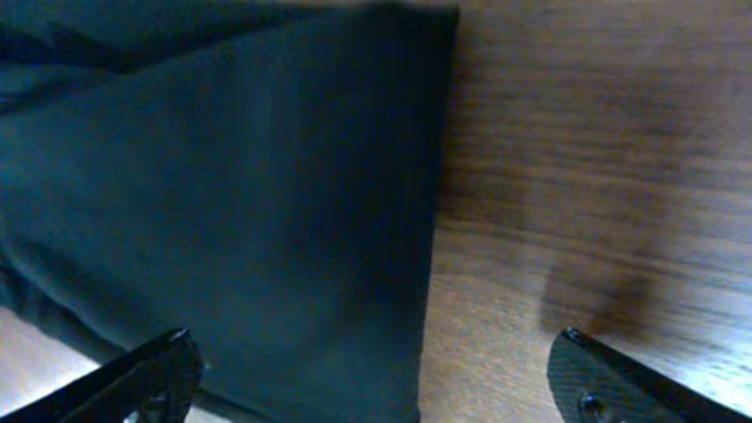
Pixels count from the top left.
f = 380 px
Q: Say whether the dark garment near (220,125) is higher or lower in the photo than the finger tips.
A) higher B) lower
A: A
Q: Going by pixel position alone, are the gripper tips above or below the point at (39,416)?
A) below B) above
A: B
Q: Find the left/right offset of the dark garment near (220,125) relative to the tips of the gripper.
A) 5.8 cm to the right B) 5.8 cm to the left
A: B
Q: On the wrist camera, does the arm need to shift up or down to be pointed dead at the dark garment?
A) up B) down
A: A
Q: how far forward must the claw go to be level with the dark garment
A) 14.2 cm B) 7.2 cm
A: B
